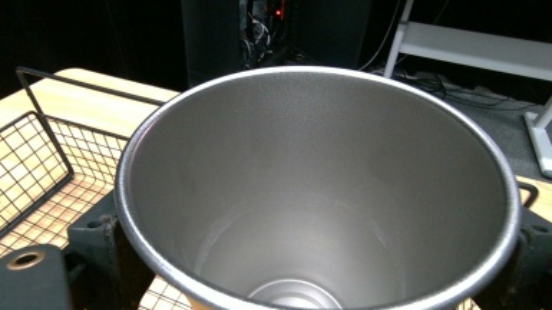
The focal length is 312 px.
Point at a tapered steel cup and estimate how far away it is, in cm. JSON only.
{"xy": [318, 209], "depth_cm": 12.5}
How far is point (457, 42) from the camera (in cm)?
139.5
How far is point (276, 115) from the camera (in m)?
0.103
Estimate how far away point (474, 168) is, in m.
0.073
